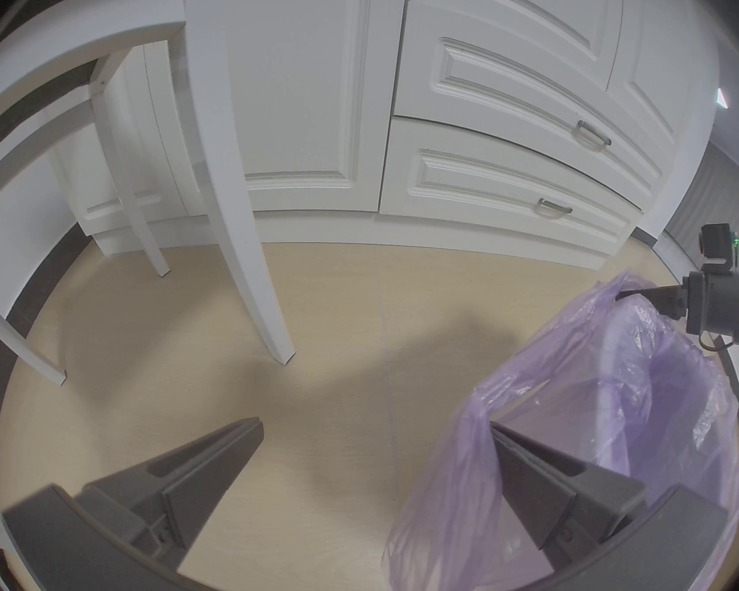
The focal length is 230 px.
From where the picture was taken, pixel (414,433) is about 0.257 m away.
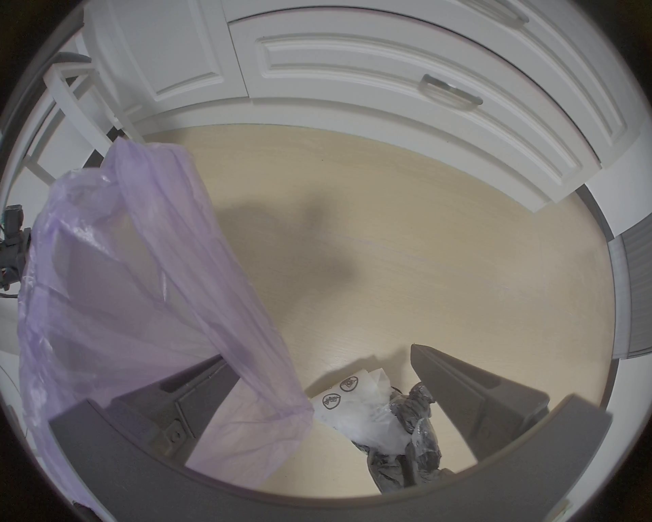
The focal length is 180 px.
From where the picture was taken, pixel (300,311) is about 0.246 m away.
